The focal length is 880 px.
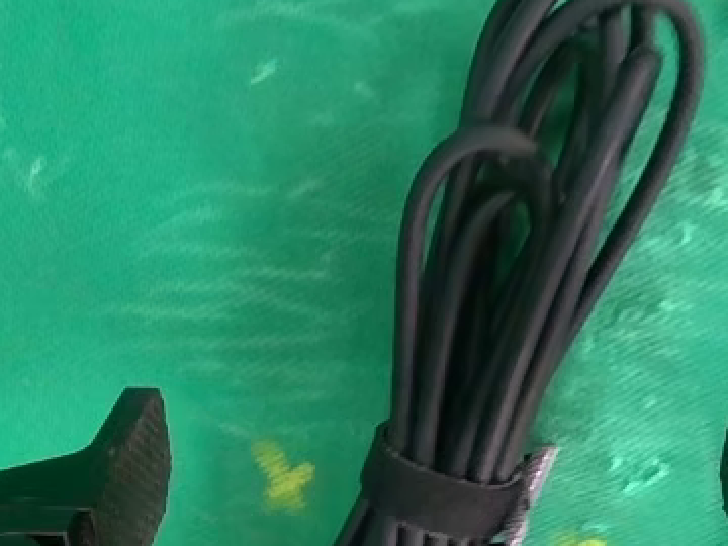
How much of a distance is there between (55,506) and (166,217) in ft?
0.23

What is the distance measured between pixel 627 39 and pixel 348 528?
0.10 meters

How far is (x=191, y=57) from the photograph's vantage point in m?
0.17

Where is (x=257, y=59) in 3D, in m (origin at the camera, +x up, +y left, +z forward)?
(0.039, 0.019, 0.168)

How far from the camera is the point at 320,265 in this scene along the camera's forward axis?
173mm

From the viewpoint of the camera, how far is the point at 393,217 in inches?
6.70

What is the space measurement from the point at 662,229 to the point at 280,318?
0.08 m

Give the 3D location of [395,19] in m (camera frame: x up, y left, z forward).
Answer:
(0.046, -0.006, 0.165)

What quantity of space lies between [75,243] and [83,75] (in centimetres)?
3.2

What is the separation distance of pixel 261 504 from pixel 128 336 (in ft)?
0.14

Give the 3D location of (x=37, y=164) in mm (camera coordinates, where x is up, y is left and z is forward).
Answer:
(20, 63, 174)

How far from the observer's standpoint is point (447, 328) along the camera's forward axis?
15.1 centimetres

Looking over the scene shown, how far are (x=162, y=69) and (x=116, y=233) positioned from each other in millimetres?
32

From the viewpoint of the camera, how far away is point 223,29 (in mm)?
168

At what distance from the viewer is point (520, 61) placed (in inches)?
5.87

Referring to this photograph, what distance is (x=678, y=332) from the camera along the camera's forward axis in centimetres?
16.9

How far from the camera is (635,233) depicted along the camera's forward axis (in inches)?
6.21

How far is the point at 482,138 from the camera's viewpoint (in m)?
0.14
